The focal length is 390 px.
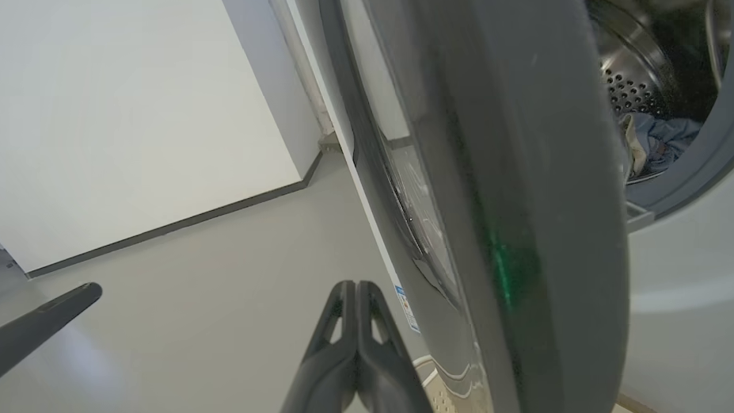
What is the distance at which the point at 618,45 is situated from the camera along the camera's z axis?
561mm

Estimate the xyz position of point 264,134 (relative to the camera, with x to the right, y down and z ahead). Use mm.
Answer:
(-412, -290, 1543)

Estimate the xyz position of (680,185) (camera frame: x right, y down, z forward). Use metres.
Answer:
(0.226, -0.015, 0.287)

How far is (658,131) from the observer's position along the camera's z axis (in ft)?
1.456

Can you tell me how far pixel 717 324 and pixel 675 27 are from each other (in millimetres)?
407

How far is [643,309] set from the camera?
1.115ft

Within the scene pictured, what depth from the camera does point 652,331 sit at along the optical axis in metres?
0.341

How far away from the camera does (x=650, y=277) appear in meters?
0.334

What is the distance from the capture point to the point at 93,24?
56.25 inches

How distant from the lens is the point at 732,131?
0.250 meters

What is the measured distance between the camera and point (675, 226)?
30.5 centimetres

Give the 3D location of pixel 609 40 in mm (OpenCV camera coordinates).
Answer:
(341, -233, 566)

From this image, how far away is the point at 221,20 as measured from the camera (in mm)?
1392
